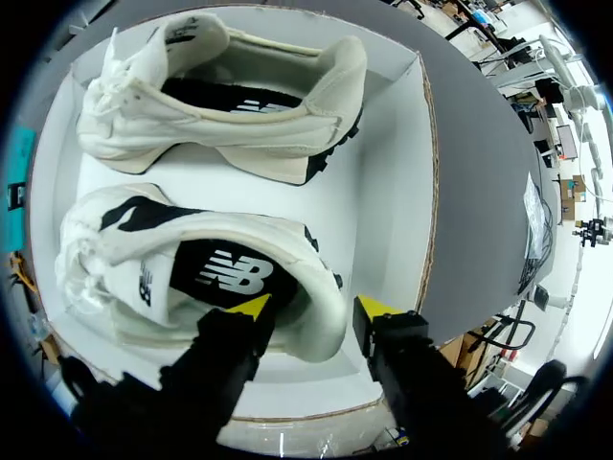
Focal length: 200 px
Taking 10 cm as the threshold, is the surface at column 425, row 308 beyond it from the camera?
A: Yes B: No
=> A: Yes
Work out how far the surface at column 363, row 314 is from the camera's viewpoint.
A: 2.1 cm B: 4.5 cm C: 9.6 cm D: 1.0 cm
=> C: 9.6 cm
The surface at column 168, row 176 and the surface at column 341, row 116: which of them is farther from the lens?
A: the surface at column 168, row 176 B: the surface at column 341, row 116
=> A: the surface at column 168, row 176
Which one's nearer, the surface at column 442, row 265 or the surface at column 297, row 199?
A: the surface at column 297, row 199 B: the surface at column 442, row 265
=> A: the surface at column 297, row 199
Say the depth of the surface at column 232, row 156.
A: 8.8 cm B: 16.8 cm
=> B: 16.8 cm
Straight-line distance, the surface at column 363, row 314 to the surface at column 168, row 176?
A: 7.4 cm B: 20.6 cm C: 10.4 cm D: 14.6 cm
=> B: 20.6 cm
